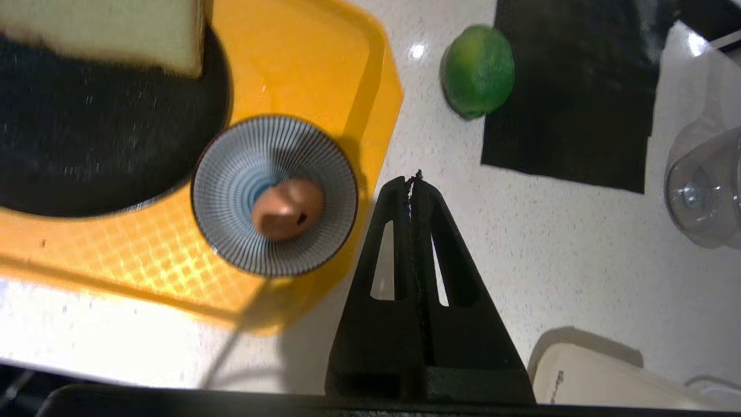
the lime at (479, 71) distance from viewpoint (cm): 34
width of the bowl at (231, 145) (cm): 12
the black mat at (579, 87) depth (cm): 45
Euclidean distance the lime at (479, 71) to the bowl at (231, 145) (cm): 22
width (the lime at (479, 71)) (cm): 7
